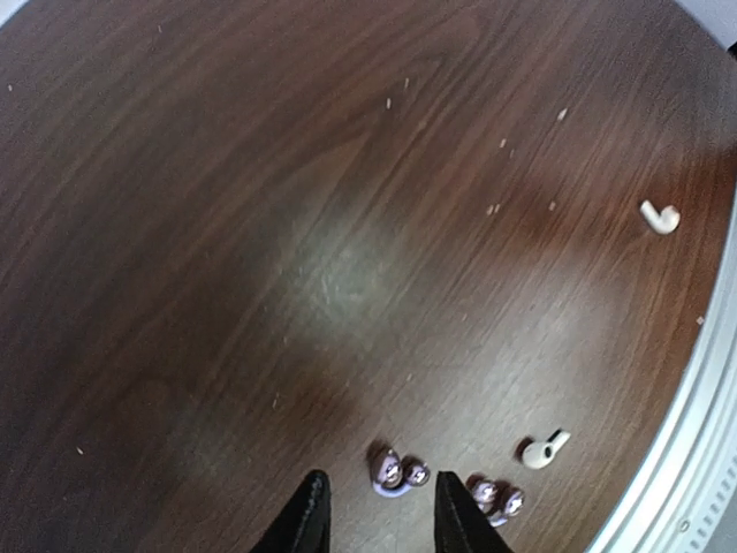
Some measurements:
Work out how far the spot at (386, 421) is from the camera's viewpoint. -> 190mm from the camera.
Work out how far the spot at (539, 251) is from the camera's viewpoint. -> 214mm from the camera.
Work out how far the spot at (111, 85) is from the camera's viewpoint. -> 207mm from the camera.
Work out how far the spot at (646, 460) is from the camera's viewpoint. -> 199mm from the camera.
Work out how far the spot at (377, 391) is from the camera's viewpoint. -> 192mm from the camera.
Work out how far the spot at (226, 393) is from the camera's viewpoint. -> 184mm from the camera.
